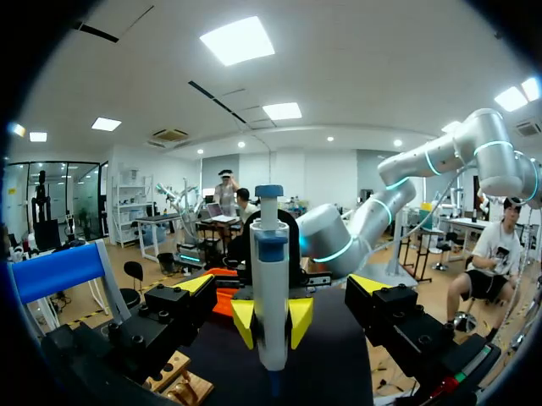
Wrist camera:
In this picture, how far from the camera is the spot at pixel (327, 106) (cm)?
About 261 centimeters from the camera.
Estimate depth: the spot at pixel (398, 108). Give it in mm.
I'd estimate 2212 millimeters.
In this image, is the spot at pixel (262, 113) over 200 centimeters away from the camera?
Yes.
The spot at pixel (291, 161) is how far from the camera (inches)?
204 inches, roughly.
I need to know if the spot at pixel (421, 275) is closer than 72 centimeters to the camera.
No.
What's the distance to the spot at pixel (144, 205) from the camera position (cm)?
Close to 391 centimeters.
